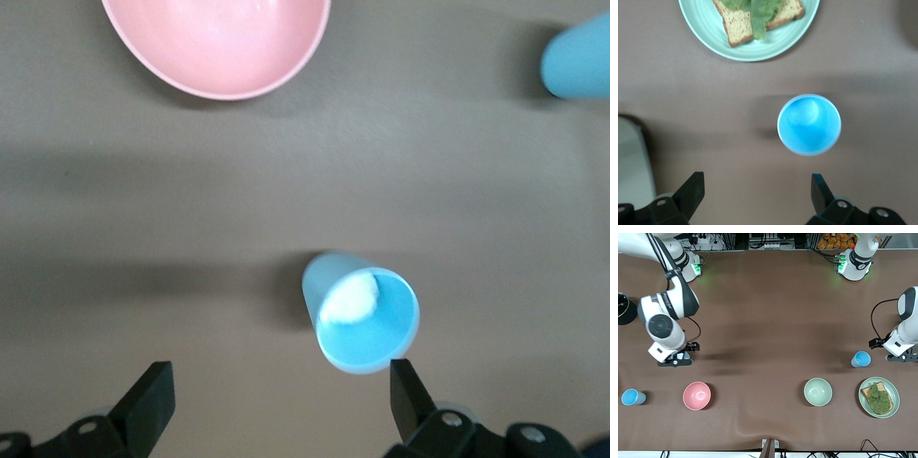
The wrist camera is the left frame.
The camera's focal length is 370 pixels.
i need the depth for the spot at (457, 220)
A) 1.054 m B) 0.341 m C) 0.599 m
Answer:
B) 0.341 m
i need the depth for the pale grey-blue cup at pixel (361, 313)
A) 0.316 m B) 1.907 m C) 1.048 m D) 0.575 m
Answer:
A) 0.316 m
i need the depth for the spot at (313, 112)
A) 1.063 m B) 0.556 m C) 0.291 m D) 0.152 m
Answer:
C) 0.291 m
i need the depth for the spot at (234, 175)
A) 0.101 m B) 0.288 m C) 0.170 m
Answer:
B) 0.288 m
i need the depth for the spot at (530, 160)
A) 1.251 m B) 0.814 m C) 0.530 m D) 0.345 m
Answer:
D) 0.345 m
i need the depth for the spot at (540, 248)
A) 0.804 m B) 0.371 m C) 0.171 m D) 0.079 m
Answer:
B) 0.371 m
